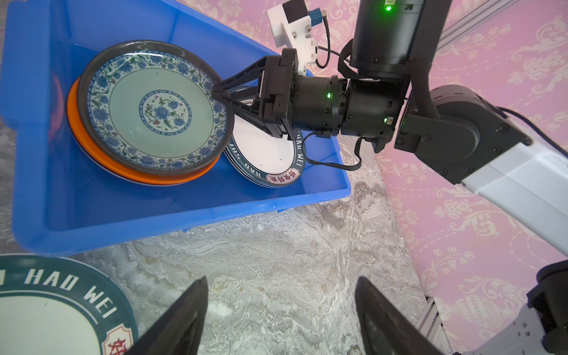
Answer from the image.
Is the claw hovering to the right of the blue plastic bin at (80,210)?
Yep.
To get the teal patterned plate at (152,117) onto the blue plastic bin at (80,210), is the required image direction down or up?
Down.
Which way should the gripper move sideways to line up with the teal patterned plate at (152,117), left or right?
Left.
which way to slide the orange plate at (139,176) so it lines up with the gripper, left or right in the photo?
Right.
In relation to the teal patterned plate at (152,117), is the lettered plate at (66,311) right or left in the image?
Left.
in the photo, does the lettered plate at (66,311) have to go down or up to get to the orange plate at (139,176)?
Up.
